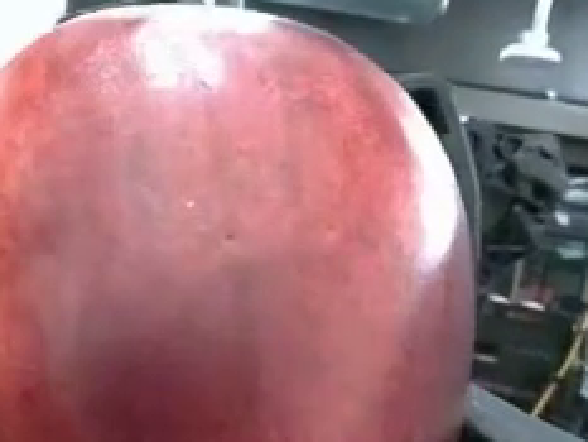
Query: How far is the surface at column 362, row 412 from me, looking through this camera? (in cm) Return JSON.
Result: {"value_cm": 8.0}
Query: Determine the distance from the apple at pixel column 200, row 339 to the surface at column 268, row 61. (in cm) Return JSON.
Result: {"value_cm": 3.0}
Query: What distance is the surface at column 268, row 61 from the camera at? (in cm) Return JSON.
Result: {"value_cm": 8.8}
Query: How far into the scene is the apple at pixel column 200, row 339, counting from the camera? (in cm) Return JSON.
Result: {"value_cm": 7.6}
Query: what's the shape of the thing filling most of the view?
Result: It's rounded, with a curved top and bulging sides.
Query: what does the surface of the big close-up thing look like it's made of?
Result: It looks like smooth, shiny fruit skin, or a glossy plastic imitation of it.
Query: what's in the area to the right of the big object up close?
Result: A dark, cluttered background with assorted blurry items is to its right.
